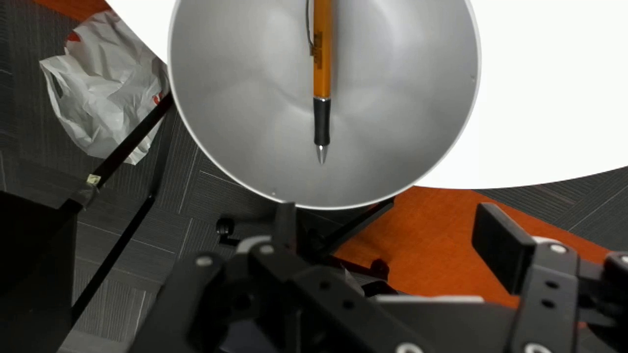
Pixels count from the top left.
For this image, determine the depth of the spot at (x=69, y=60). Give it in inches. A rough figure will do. 30 in.
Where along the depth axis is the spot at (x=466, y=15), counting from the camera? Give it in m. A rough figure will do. 0.18 m.
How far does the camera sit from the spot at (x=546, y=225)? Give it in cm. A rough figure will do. 132 cm.
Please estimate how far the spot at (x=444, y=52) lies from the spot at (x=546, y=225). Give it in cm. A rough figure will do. 137 cm.
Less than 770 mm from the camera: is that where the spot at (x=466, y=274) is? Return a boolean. False
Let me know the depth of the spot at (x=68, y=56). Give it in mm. 764 mm.
